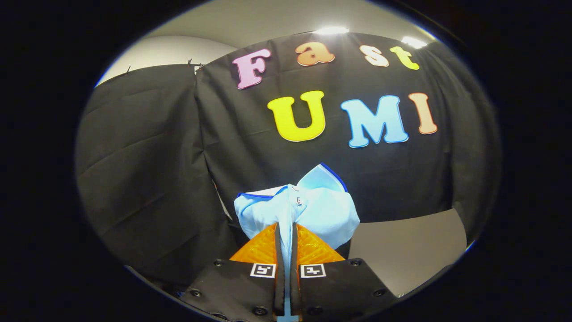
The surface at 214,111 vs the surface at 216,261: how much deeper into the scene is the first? roughly 68.9 centimeters
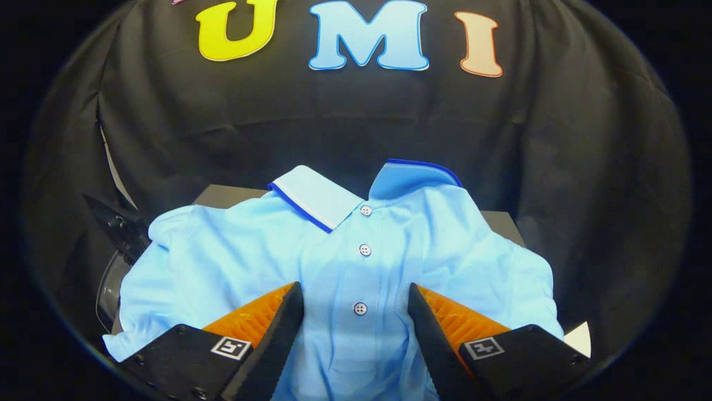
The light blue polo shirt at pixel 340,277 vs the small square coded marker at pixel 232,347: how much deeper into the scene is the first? roughly 8.9 centimeters
